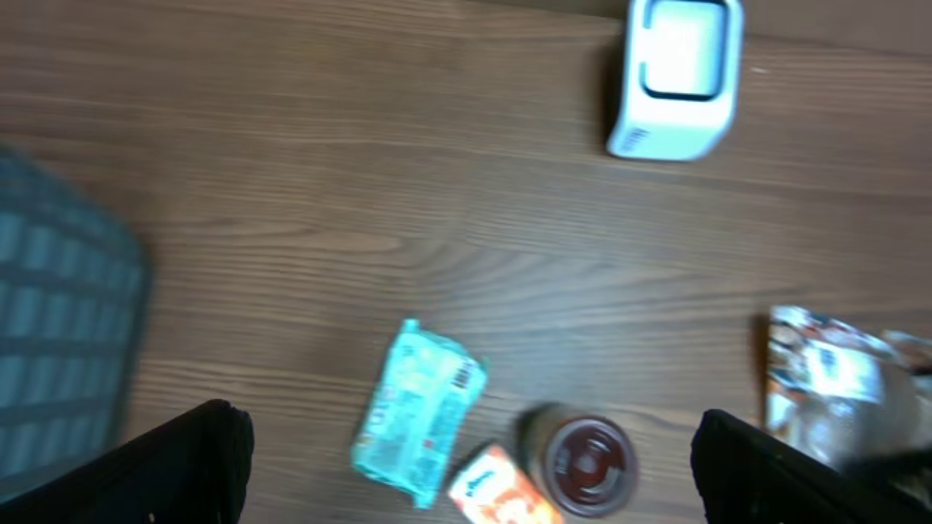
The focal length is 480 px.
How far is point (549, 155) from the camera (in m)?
0.44
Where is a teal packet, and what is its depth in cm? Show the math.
Pixel: (434, 379)
Edges: (386, 483), (449, 339)
Size in the image = sqrt((449 - 386)^2 + (483 - 339)^2) = 157 px
True size: about 11.5 cm
Depth = focal length * true size / size in the image = 480 * 11.5 / 157 = 35.2 cm
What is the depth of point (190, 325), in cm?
39.1
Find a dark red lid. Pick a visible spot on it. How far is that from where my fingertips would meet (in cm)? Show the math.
Where the fingertips would meet: pixel (462, 430), depth: about 9.5 cm
Dark red lid: pixel (590, 463), depth: about 30.3 cm
Forward = object depth - fingertip depth = 30.3 - 9.5 = 20.8 cm
Right of the fingertips: about 8.0 cm
Down from the fingertips: about 9.5 cm
Total distance = sqrt(forward^2 + right^2 + down^2) = sqrt(20.8^2 + 8.0^2 + 9.5^2) = 24.2 cm
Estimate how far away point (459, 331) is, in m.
0.40
